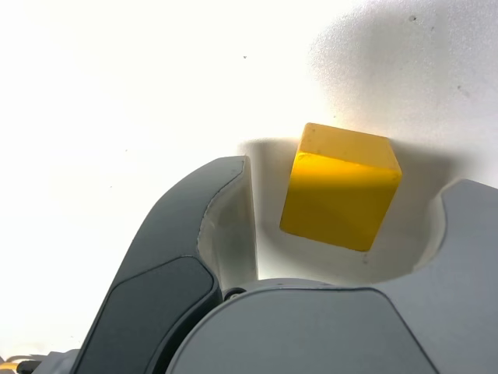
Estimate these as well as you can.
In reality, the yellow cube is 4.0 centimeters wide.
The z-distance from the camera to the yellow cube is 11.5 centimeters.
